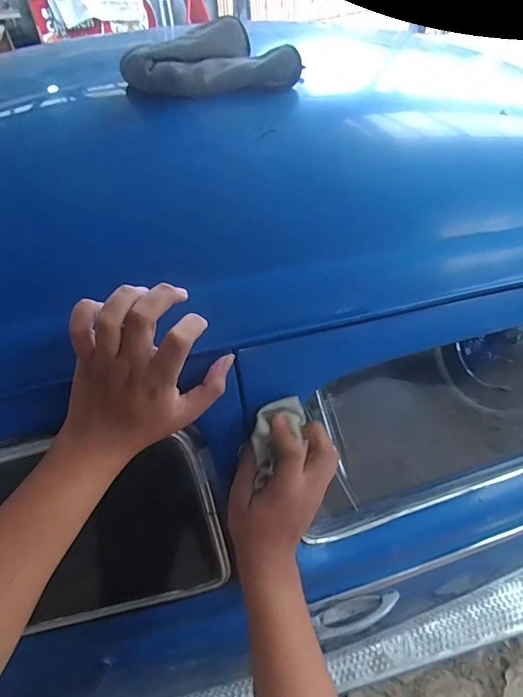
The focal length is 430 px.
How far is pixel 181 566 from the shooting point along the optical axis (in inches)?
42.73

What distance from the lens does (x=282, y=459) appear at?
0.384 metres

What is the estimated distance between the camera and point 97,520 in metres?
0.898

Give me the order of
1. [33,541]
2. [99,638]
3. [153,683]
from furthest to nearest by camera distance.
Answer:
[153,683] → [99,638] → [33,541]

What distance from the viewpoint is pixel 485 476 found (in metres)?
0.672

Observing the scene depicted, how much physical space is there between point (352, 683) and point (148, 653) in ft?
2.279

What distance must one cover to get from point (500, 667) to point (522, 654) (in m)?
0.080

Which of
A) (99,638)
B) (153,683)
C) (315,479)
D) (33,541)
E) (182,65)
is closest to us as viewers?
(33,541)

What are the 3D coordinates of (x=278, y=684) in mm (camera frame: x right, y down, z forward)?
(14, 277, 350)

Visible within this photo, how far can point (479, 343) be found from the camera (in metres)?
2.355

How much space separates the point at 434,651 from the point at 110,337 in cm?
123.3

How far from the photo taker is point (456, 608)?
1094 mm

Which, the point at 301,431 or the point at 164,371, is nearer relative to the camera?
the point at 164,371

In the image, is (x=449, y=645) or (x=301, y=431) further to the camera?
(x=449, y=645)

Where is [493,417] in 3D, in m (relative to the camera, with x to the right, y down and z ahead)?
(1.195, 0.358, 2.190)

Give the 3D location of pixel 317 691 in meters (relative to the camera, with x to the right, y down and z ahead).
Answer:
(0.046, 0.280, 0.347)

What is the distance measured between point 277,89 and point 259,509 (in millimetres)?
482

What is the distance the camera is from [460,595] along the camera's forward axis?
1.087m

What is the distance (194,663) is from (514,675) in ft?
3.434

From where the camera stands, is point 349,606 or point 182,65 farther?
point 349,606

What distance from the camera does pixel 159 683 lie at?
0.685 meters

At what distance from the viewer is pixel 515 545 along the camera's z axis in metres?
1.085

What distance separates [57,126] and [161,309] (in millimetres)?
442
